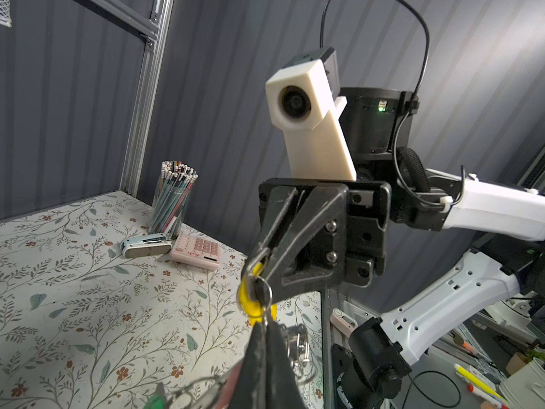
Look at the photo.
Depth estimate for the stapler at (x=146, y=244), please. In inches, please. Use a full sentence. In camera coordinates, the stapler at (x=146, y=244) has a depth of 20.6 in.
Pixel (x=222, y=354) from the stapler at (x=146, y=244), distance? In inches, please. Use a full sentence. Taking depth into account, pixel (x=222, y=354) and the stapler at (x=146, y=244) are 11.3 in apart.
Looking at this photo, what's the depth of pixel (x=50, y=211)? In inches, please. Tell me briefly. Judging by eye, pixel (x=50, y=211) is 20.6 in from the camera.
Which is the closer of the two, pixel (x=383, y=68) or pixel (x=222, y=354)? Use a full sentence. Of pixel (x=222, y=354) and pixel (x=383, y=68), the one nearer the lens is pixel (x=222, y=354).
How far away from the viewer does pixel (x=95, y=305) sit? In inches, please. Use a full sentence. Seen from the camera, pixel (x=95, y=305) lies at a depth of 15.1 in.
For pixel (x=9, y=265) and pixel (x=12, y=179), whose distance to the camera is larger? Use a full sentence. Measured from the camera, the farther of pixel (x=9, y=265) and pixel (x=12, y=179) is pixel (x=12, y=179).
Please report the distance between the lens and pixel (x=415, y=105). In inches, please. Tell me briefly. In camera coordinates, pixel (x=415, y=105) has a depth of 8.6 in.
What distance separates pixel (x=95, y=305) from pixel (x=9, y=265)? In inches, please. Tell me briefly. The estimated distance from pixel (x=9, y=265) to pixel (x=95, y=305) is 6.5 in.
